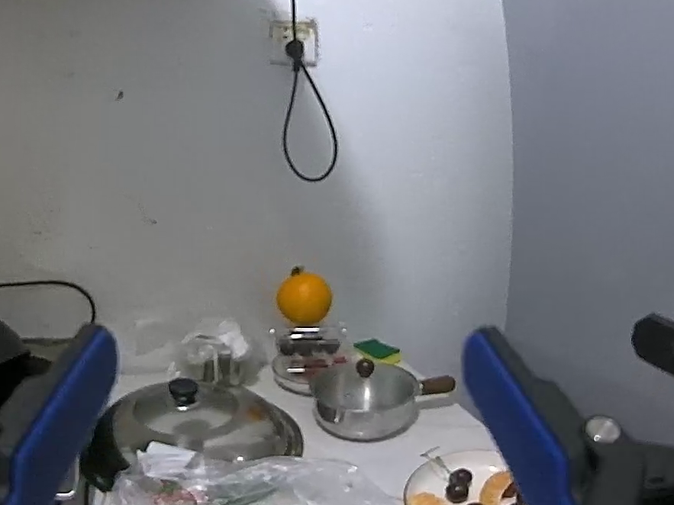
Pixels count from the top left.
[request] With y measured upward from the image's bottom edge, which of the whole orange at pixel (303, 299) or the saucepan comes first when sorting by y descending?
Options: the saucepan | the whole orange
[reply] the whole orange
[request] If you cropped rows off the bottom of the photo one at a time, which of the saucepan or the whole orange at pixel (303, 299) would disappear first?
Options: the saucepan | the whole orange
[reply] the saucepan
